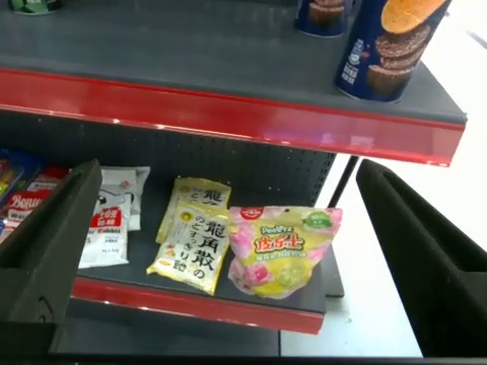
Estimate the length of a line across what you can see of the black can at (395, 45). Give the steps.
Actual span: about 6.1 cm
Edges: (354, 25), (419, 57)
Apparent span = sqrt((419 - 354)^2 + (57 - 25)^2) = 72 px
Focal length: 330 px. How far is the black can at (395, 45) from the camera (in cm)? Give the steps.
Depth = focal length * actual span / apparent span = 330 * 6.1 / 72 = 28.0 cm
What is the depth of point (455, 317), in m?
0.074
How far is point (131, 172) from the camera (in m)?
0.747
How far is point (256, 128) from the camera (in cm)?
31.0
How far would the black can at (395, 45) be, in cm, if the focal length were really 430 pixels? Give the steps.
Depth = focal length * actual span / apparent span = 430 * 6.1 / 72 = 36.4 cm
